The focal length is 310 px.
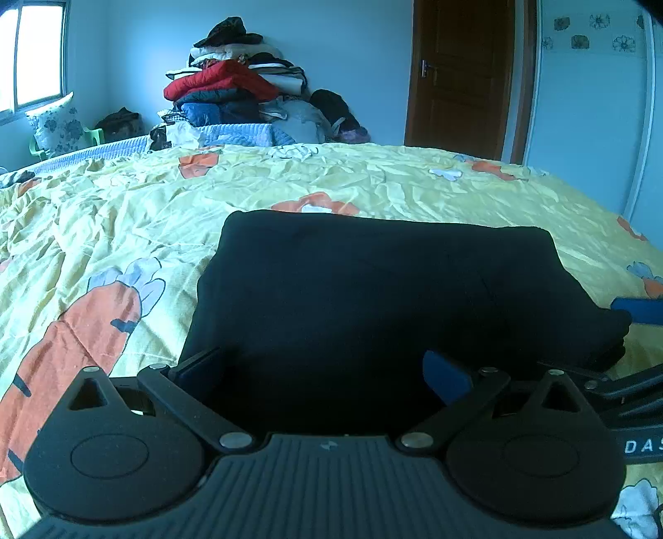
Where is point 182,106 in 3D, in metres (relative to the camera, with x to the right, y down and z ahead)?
(-0.852, -0.997, 1.429)

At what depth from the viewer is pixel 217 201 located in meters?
0.34

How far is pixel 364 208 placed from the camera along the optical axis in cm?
33.4

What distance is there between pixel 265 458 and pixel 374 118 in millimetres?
2426

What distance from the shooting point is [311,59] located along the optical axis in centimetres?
183.4

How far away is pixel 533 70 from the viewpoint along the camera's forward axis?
94.8 cm

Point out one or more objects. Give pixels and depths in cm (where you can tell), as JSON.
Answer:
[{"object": "window", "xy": [33, 54]}, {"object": "brown door", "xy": [464, 75], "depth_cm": 179.3}, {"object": "yellow carrot-print bedspread", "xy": [124, 216], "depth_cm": 30.7}, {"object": "flowered pillow", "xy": [58, 125]}]

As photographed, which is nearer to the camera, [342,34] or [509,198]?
[509,198]

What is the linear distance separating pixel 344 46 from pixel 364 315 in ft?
7.74

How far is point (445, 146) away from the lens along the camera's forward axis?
213.8 cm

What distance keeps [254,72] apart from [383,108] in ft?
3.36

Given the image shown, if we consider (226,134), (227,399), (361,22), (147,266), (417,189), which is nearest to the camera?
(227,399)

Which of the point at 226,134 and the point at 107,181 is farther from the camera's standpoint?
the point at 226,134

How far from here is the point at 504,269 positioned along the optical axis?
7.73 inches

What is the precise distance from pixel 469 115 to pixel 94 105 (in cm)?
301.4

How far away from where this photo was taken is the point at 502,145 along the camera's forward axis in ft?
6.69

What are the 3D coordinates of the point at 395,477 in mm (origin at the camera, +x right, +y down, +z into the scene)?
(13, 38, 49)

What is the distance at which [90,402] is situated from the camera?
0.07m
